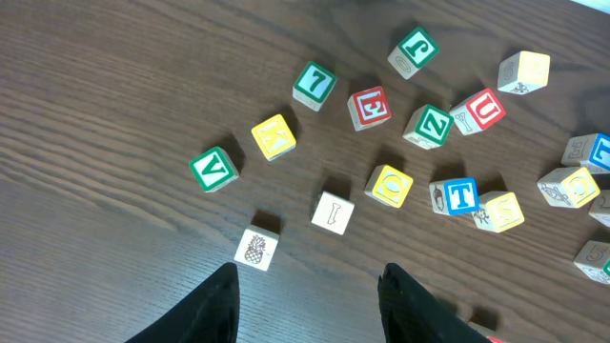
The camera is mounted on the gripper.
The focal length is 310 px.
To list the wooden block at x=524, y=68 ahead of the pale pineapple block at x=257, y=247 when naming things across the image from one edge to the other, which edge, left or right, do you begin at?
Right.
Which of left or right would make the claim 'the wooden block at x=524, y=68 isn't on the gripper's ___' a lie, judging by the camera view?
Right.
